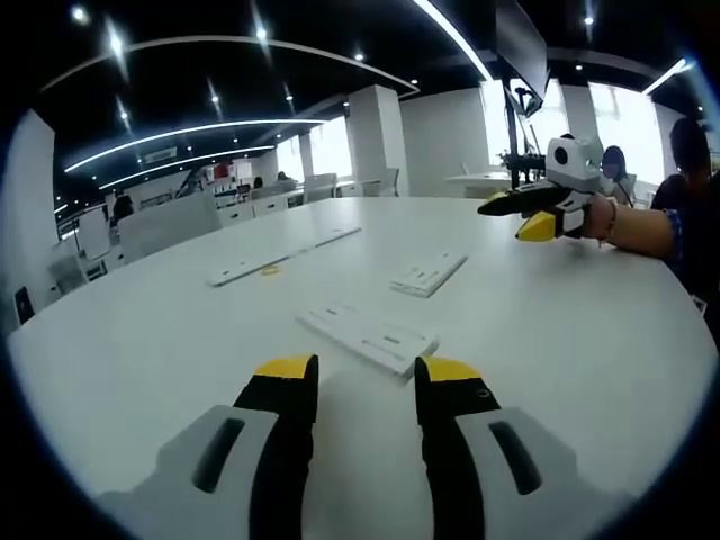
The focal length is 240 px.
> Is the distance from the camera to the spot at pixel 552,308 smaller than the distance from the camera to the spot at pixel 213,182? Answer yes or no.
yes
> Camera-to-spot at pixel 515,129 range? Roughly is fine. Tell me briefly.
About 70 centimeters.
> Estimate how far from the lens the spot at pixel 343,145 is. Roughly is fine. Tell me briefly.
Maybe 509 centimeters.
